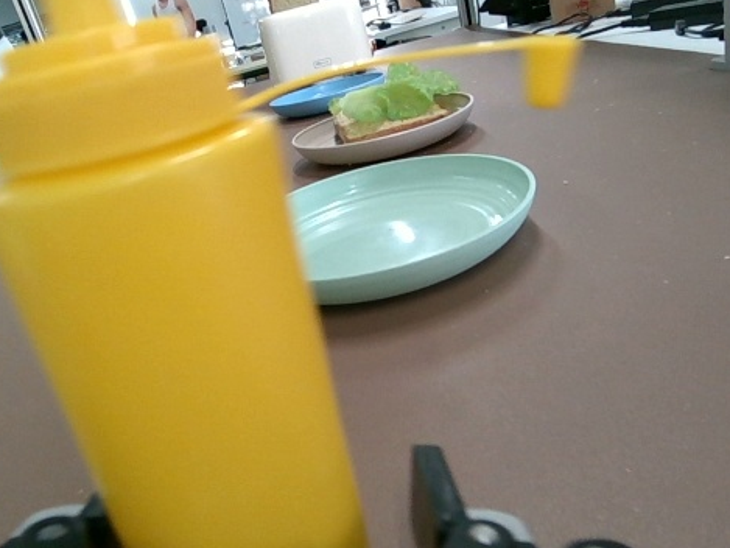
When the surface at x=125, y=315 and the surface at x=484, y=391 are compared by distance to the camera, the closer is the surface at x=125, y=315.
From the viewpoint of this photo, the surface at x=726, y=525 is 17 centimetres away.
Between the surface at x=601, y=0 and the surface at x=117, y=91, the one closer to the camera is the surface at x=117, y=91.
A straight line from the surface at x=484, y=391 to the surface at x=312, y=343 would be 15 centimetres long.
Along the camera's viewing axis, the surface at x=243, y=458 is 9 centimetres out.
